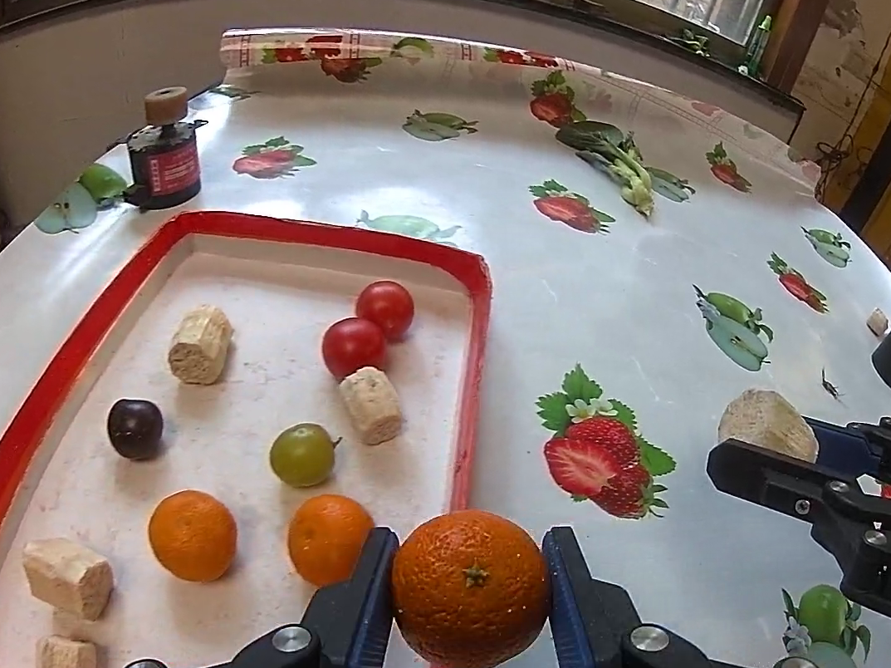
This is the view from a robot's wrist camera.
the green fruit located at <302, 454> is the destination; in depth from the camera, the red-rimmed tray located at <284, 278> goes closer
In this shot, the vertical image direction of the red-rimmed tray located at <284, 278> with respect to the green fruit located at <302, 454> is up.
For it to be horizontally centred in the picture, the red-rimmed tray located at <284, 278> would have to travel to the right.
